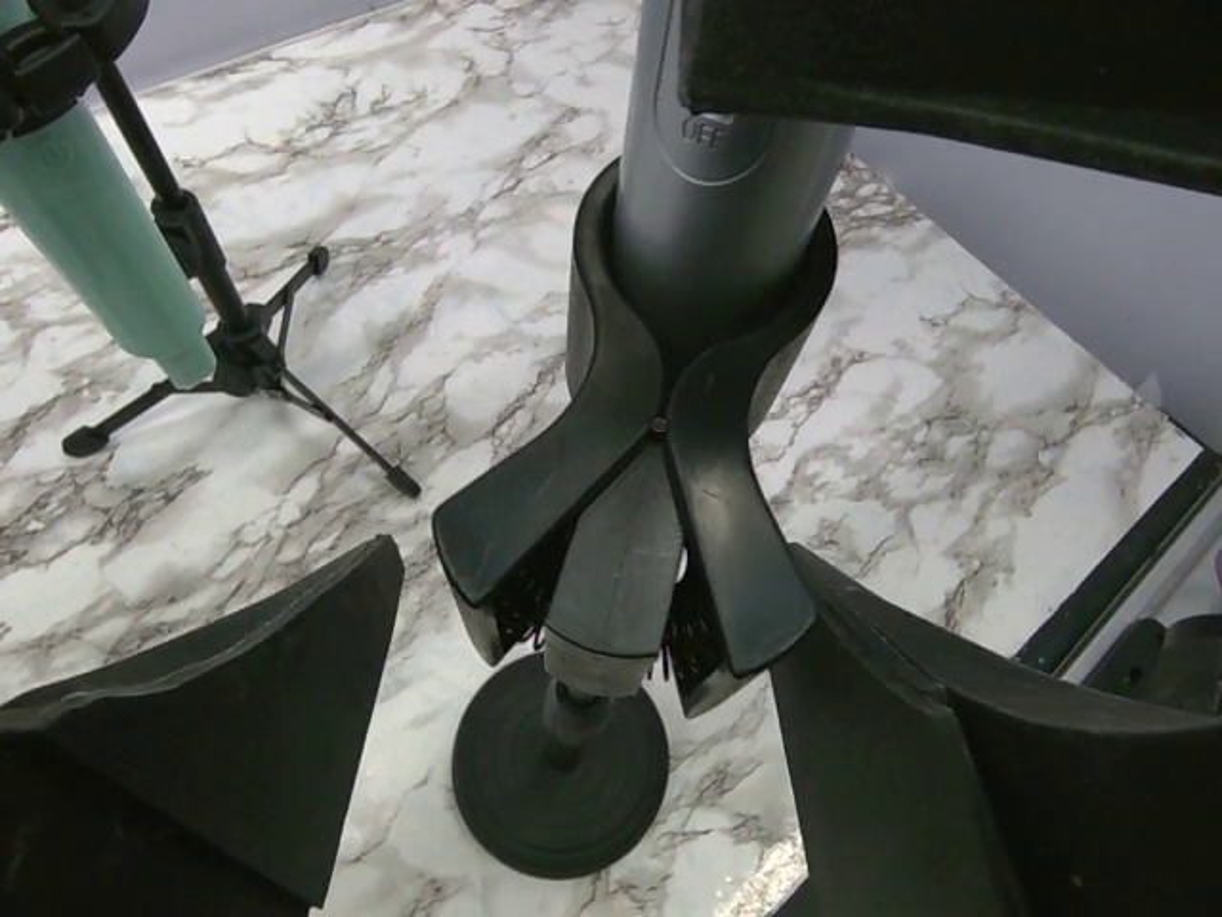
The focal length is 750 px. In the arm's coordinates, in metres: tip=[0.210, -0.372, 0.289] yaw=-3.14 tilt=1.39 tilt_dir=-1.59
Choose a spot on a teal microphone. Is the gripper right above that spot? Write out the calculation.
Teal microphone: at (69, 195)
Going straight down, the gripper lands at: (584, 561)
Error right in the image ~ -0.144 m
Error up in the image ~ 0.110 m
Image right, in the arm's axes = (cos(yaw), sin(yaw)) = (cos(-3.14), sin(-3.14)) = (-1.000, -0.002)
Image up, in the arm's axes = (-sin(yaw), cos(yaw)) = (0.002, -1.000)
Move = error right * image right + error up * image up = -0.144 * (-1.000, -0.002) + 0.110 * (0.002, -1.000) = (0.144, -0.110) m
Target = tip + move = (0.210, -0.372) + (0.144, -0.110) = (0.354, -0.482) m
Distance to move = sqrt(0.144**2 + (-0.110)**2) = 0.181 m
Lined up (within 0.02 m)? 0.181 >= 0.02, so no
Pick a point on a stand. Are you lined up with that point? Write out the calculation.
Stand: at (252, 367)
Going straight down, the gripper lands at: (584, 561)
Error right in the image ~ -0.166 m
Error up in the image ~ 0.190 m
Image right, in the arm's axes = (cos(yaw), sin(yaw)) = (cos(-3.14), sin(-3.14)) = (-1.000, -0.002)
Image up, in the arm's axes = (-sin(yaw), cos(yaw)) = (0.002, -1.000)
Move = error right * image right + error up * image up = -0.166 * (-1.000, -0.002) + 0.190 * (0.002, -1.000) = (0.166, -0.190) m
Target = tip + move = (0.210, -0.372) + (0.166, -0.190) = (0.376, -0.562) m
Distance to move = sqrt(0.166**2 + (-0.190)**2) = 0.252 m
Lined up (within 0.02 m)? 0.252 >= 0.02, so no
